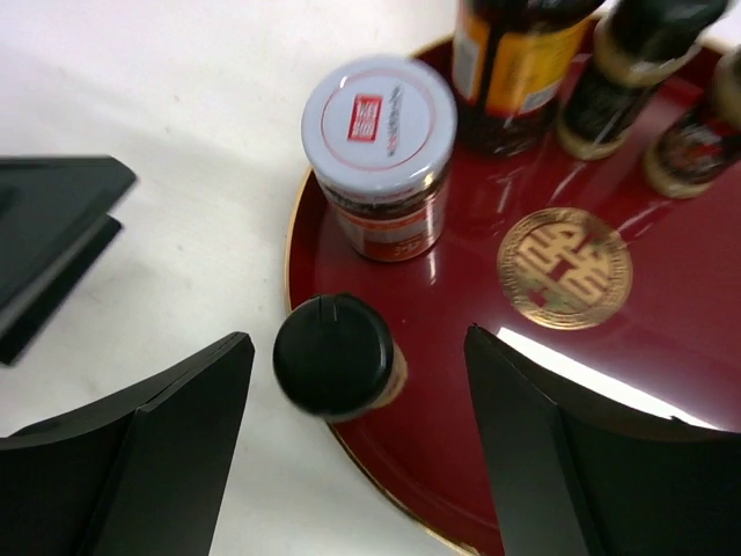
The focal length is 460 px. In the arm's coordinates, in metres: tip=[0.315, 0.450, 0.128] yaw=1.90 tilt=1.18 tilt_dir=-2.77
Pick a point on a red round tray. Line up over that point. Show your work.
Red round tray: pixel (669, 346)
Going straight down, the gripper lands at: (357, 341)
Error right in the image ≈ 0.149 m
Error up in the image ≈ 0.010 m
Image right, in the arm's axes = (cos(yaw), sin(yaw)) = (cos(1.90), sin(1.90)) = (-0.323, 0.946)
Image up, in the arm's axes = (-sin(yaw), cos(yaw)) = (-0.946, -0.323)
Move = error right · image right + error up · image up = 0.149 · (-0.323, 0.946) + 0.010 · (-0.946, -0.323) = (-0.058, 0.138) m
Target = tip + move = (0.315, 0.450) + (-0.058, 0.138) = (0.257, 0.588) m
Distance to move = √((-0.058)² + 0.138²) = 0.150 m
Lined up before moving (within 0.02 m)? 0.150 ≥ 0.02, so no
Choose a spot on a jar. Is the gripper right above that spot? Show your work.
Jar: pixel (379, 121)
Going straight down, the gripper lands at: (357, 341)
Error right in the image ≈ 0.009 m
Error up in the image ≈ 0.087 m
Image right, in the arm's axes = (cos(yaw), sin(yaw)) = (cos(1.90), sin(1.90)) = (-0.323, 0.946)
Image up, in the arm's axes = (-sin(yaw), cos(yaw)) = (-0.946, -0.323)
Move = error right · image right + error up · image up = 0.009 · (-0.323, 0.946) + 0.087 · (-0.946, -0.323) = (-0.085, -0.020) m
Target = tip + move = (0.315, 0.450) + (-0.085, -0.020) = (0.230, 0.430) m
Distance to move = √((-0.085)² + (-0.020)²) = 0.087 m
Lined up (within 0.02 m)? 0.087 ≥ 0.02, so no
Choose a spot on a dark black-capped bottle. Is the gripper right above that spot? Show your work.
Dark black-capped bottle: pixel (644, 41)
Going straight down, the gripper lands at: (357, 341)
Error right in the image ≈ 0.116 m
Error up in the image ≈ 0.120 m
Image right, in the arm's axes = (cos(yaw), sin(yaw)) = (cos(1.90), sin(1.90)) = (-0.323, 0.946)
Image up, in the arm's axes = (-sin(yaw), cos(yaw)) = (-0.946, -0.323)
Move = error right · image right + error up · image up = 0.116 · (-0.323, 0.946) + 0.120 · (-0.946, -0.323) = (-0.151, 0.071) m
Target = tip + move = (0.315, 0.450) + (-0.151, 0.071) = (0.164, 0.521) m
Distance to move = √((-0.151)² + 0.071²) = 0.167 m
Lined up (within 0.02 m)? 0.167 ≥ 0.02, so no
